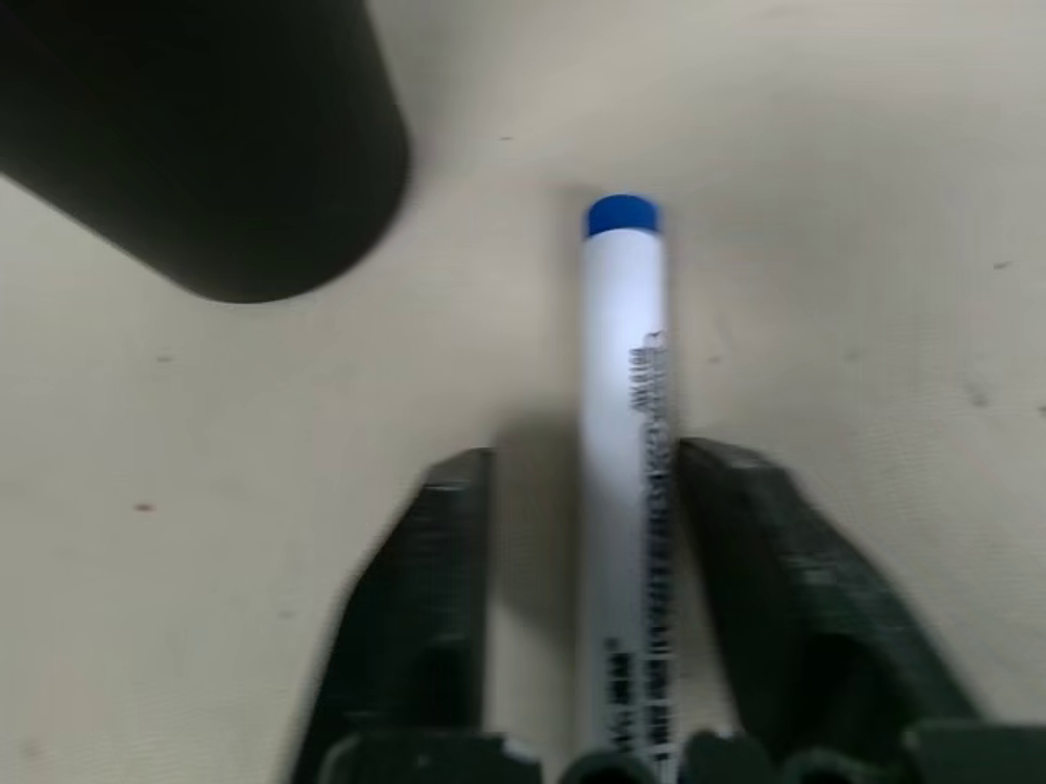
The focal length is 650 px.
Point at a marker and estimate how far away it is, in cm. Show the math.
Position in the image: (626, 559)
Edges: (582, 490), (667, 488)
Size in the image = √((667 - 582)² + (490 - 488)²) = 85 px
Physical size ≈ 1.3 cm
Depth = focal length × physical size / size in the image = 650 × 1.3 / 85 = 9.9 cm
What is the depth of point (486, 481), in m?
0.097
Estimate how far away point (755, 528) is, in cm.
7.6
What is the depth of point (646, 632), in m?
0.094
